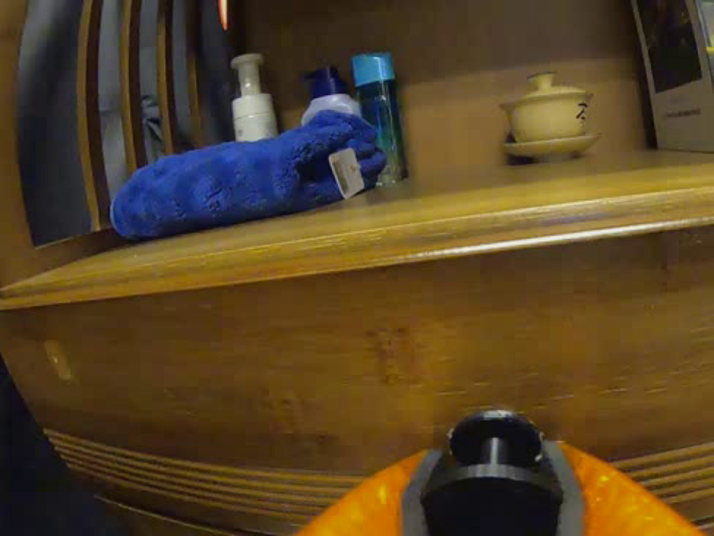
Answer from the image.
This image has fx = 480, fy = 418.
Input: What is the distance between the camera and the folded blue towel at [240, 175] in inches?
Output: Close to 11.2 inches.
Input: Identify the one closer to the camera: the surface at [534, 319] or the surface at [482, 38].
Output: That's the surface at [534, 319].
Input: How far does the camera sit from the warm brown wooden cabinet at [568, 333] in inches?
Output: Estimated at 4.7 inches.
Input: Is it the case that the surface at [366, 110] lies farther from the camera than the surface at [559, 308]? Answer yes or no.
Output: Yes
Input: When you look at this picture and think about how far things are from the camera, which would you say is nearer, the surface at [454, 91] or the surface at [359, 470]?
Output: The surface at [359, 470], it seems.
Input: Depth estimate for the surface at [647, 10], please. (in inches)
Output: I'd estimate 11.5 inches.
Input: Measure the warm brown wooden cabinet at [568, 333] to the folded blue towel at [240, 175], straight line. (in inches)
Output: I'd say 8.9 inches.
